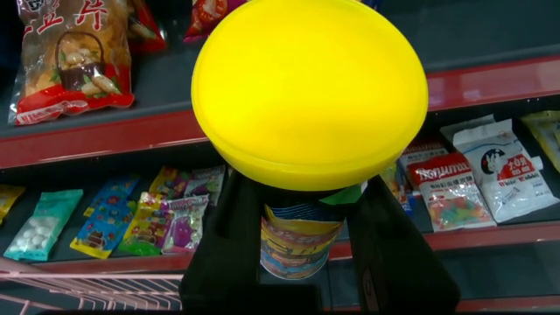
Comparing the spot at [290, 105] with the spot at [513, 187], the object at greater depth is the spot at [513, 187].
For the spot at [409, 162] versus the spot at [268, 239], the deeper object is the spot at [409, 162].
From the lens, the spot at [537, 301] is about 855 millimeters away.
